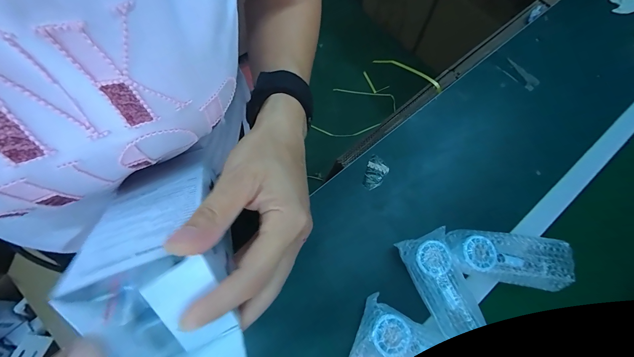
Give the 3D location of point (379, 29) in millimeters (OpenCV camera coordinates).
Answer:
(379, -900, 1652)

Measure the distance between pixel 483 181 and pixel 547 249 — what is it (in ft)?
0.744

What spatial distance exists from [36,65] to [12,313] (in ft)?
3.954

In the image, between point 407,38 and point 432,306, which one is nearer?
point 432,306

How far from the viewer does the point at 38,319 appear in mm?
812

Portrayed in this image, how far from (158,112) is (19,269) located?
108.3 cm

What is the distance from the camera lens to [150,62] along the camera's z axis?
131 mm

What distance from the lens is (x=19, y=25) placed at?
0.334 feet

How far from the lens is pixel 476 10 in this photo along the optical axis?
109.9 cm

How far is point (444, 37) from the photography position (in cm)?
131.1

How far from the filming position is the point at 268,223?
168mm

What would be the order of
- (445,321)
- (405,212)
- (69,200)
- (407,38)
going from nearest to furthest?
(69,200)
(445,321)
(405,212)
(407,38)

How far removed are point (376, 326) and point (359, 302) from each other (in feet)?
0.225

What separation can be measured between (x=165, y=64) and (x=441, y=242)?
456mm

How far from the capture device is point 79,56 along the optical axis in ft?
0.378

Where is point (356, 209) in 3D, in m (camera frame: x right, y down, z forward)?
(0.079, 0.061, 0.549)

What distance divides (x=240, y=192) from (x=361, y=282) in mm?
390

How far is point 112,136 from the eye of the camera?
0.482 feet

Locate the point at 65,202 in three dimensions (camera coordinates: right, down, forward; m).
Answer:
(-0.164, 0.016, 0.179)

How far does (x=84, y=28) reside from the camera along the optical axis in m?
0.108

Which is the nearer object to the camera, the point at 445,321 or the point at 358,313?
the point at 445,321

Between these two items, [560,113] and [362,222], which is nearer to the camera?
[362,222]

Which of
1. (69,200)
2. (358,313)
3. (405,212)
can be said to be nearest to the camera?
(69,200)
